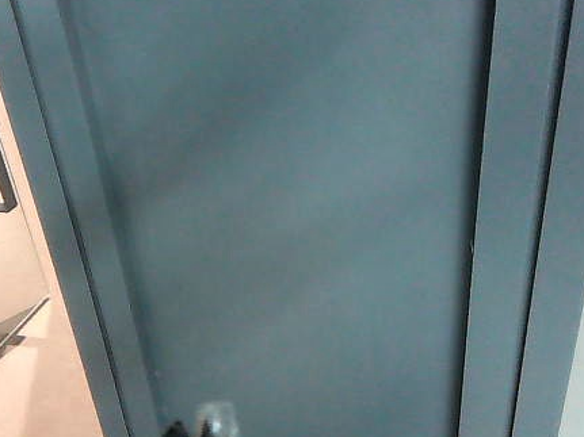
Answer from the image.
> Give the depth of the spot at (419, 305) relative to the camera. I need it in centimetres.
around 35.1 centimetres
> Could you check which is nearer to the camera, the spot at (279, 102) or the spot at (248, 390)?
the spot at (279, 102)
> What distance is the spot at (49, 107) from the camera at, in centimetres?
around 33.8 centimetres
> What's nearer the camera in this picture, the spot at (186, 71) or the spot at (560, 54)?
the spot at (560, 54)
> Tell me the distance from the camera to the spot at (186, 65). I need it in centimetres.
around 31.0 centimetres
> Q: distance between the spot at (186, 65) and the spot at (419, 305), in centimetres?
around 18.2 centimetres
